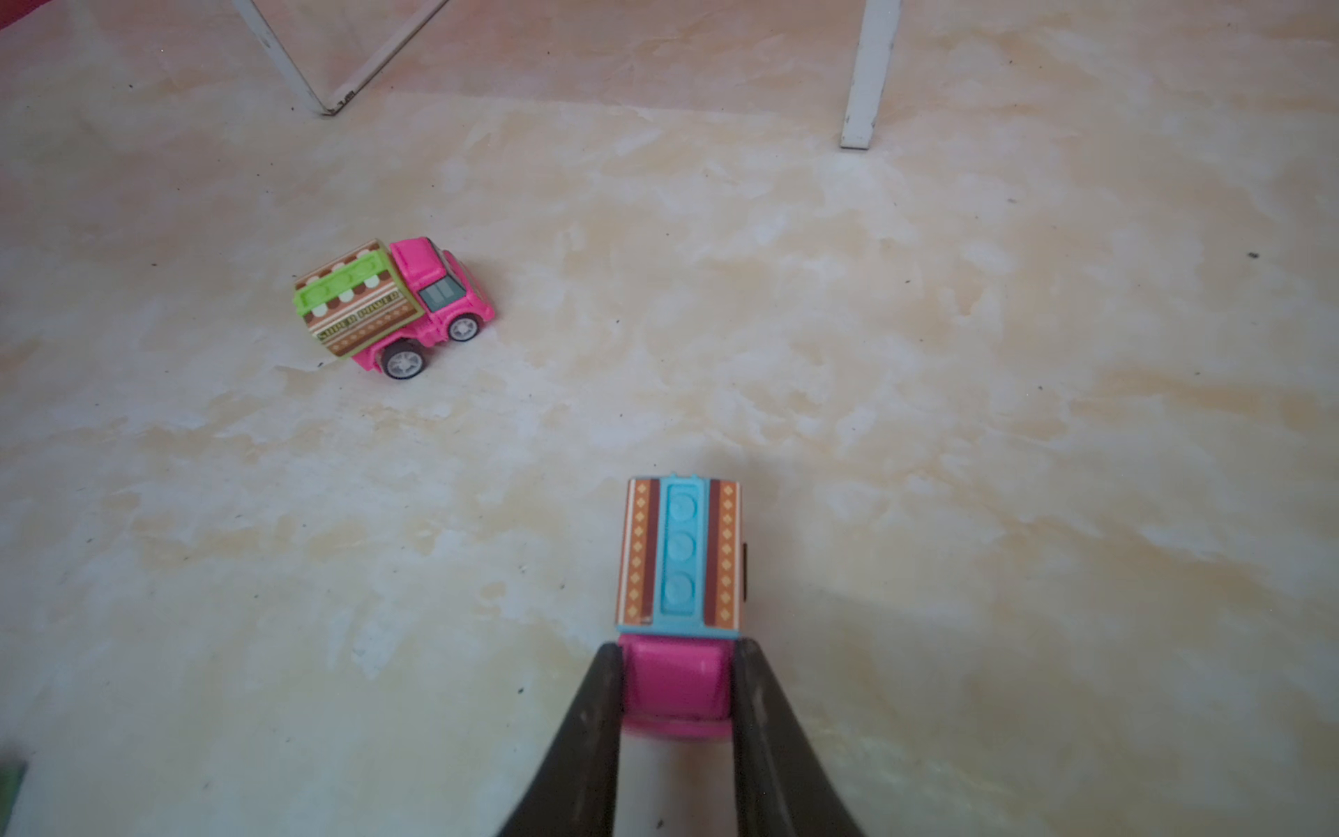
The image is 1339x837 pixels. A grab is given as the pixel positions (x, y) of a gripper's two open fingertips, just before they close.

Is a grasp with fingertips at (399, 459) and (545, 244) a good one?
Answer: No

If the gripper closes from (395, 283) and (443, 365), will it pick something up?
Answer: Yes

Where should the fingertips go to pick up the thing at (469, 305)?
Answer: [[347, 391], [478, 258]]

